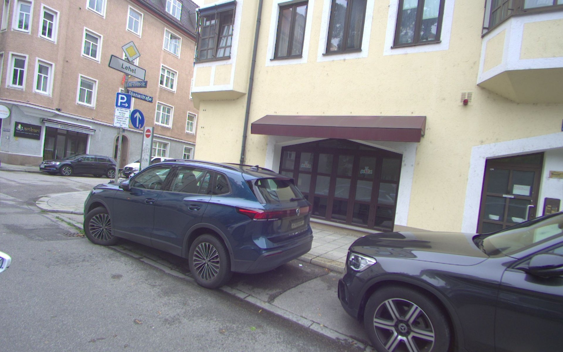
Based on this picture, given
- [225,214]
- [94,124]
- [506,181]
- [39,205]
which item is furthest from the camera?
[94,124]

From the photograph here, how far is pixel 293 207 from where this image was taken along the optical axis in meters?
4.10

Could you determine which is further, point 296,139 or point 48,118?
point 48,118

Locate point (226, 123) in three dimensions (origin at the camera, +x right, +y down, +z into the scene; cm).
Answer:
(-207, -212, 1057)

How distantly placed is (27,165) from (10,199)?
46.6 ft

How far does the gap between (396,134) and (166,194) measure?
17.5ft

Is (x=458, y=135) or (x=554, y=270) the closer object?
(x=554, y=270)

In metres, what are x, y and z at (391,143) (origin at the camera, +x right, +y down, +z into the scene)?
(2.90, -1.06, 7.76)

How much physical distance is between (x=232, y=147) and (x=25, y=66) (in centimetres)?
1763

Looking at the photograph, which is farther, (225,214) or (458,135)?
(458,135)

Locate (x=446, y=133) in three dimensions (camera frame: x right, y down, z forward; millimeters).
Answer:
(4037, -1196, 7130)

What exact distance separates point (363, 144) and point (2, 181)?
14.0m

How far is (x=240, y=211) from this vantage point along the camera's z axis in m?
3.69

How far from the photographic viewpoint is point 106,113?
2319 cm

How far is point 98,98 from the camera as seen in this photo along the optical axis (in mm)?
22534

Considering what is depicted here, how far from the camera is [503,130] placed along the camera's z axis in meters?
6.58

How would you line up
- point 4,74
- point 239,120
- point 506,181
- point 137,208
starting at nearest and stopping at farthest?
1. point 137,208
2. point 506,181
3. point 239,120
4. point 4,74

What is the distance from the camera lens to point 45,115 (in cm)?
1961

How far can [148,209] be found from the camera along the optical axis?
14.5 ft

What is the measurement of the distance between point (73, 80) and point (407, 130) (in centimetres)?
2374

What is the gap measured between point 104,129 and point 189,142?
8646 millimetres

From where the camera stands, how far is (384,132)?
7.08m

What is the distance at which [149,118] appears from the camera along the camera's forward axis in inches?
1048
